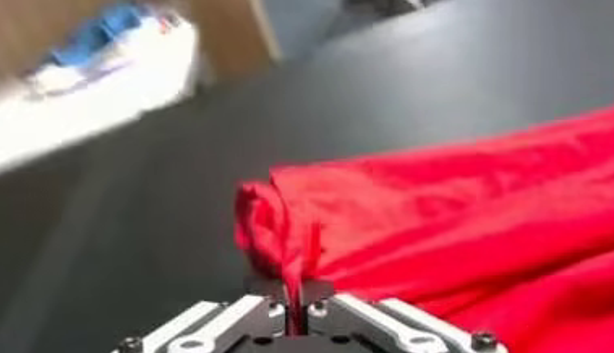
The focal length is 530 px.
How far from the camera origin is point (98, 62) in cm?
82.1

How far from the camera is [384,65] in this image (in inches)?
19.20

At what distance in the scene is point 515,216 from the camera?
9.61 inches

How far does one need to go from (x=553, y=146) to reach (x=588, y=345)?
10.3cm

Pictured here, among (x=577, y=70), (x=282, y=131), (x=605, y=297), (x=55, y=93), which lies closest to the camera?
(x=605, y=297)

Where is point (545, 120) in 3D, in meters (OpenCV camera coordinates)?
(0.145, -0.034, 0.335)

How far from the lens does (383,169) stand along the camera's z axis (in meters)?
0.299

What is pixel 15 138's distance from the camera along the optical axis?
2.343 ft

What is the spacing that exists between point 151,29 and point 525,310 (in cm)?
78.6

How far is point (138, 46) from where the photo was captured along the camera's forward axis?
828 mm

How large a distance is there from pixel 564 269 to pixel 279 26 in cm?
381.9

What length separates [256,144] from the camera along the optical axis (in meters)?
0.435

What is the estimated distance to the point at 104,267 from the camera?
1.141ft

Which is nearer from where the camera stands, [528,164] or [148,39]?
[528,164]

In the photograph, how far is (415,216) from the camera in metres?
0.280

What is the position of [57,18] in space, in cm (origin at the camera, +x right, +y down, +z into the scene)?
(-61.8, -39.0, 126.3)

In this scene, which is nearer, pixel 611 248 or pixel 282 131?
pixel 611 248

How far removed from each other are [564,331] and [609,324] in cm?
4.1

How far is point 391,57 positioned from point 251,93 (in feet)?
0.467

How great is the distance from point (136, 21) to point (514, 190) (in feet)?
2.494

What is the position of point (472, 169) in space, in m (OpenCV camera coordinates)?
(0.086, -0.004, 0.286)

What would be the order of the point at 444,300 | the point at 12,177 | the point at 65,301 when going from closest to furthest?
the point at 444,300, the point at 65,301, the point at 12,177

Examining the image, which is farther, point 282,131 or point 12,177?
point 12,177
